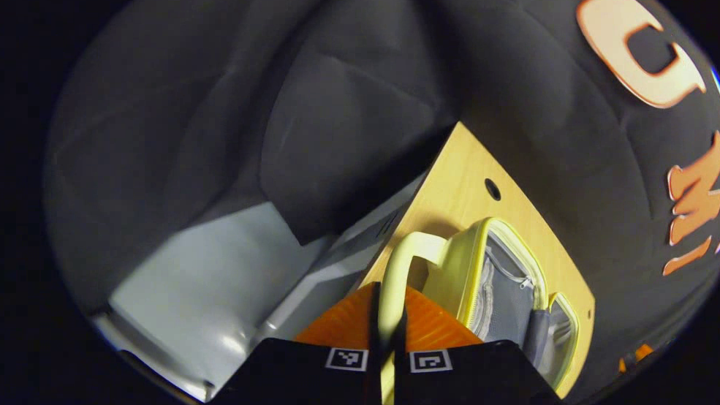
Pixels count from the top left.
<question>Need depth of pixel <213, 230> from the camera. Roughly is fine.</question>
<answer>From the viewpoint of this photo, pixel <213, 230> is 34 in away.</answer>
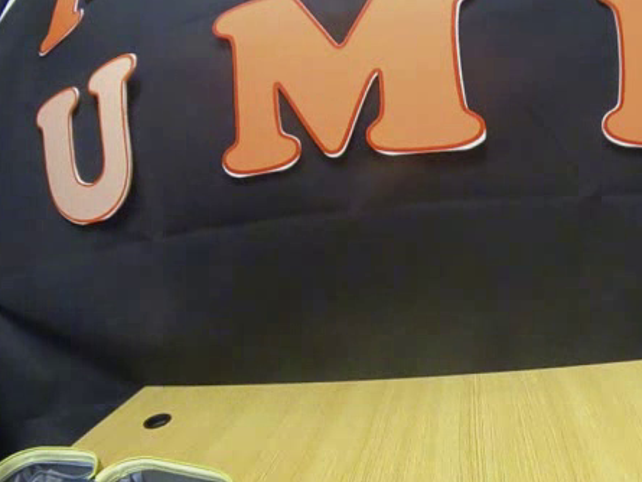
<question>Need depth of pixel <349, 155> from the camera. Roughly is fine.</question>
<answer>From the viewpoint of this photo, pixel <349, 155> is 23 in away.</answer>
